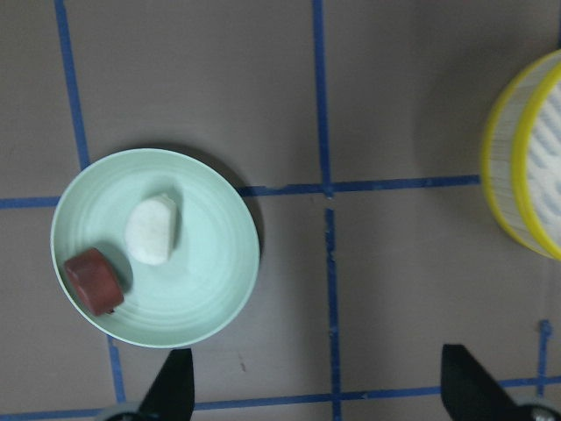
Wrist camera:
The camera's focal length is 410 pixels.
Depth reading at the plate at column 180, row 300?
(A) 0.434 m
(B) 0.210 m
A
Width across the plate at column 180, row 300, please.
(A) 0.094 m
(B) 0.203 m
B
